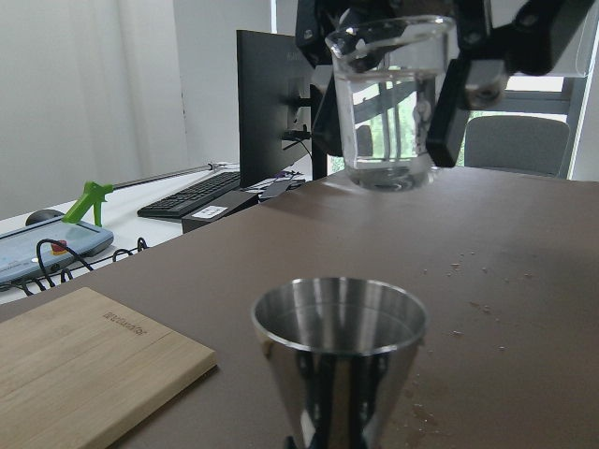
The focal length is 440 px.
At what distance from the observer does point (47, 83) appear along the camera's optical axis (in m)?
2.356

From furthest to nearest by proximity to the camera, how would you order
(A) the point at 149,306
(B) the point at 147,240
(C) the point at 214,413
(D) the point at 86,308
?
1. (B) the point at 147,240
2. (A) the point at 149,306
3. (D) the point at 86,308
4. (C) the point at 214,413

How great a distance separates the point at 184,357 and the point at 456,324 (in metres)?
0.307

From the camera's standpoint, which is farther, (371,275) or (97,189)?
(97,189)

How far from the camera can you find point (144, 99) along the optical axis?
239.5 cm

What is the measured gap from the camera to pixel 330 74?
8.51 inches

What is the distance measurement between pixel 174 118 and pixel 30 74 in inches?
30.82

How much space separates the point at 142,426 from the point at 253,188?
91.0 cm

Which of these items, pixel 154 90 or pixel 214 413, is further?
pixel 154 90

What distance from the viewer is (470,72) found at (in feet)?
0.567

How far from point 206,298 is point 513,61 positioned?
1.549 feet

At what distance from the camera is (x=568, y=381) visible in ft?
1.365

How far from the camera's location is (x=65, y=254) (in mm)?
866

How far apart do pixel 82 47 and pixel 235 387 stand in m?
2.573

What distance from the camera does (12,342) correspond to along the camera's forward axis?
45.2 centimetres

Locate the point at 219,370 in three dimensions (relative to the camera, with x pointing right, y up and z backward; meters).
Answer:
(-0.080, -0.144, -0.435)

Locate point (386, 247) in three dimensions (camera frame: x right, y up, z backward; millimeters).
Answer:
(142, -34, -716)

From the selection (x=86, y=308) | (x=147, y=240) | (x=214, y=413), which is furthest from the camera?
(x=147, y=240)

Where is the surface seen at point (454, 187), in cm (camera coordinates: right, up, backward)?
(37.1, 9.5, -104.6)

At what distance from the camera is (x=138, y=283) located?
23.86 inches

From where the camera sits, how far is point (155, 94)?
7.689 feet

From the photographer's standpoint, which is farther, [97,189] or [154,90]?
[154,90]

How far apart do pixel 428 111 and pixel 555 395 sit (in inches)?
13.86
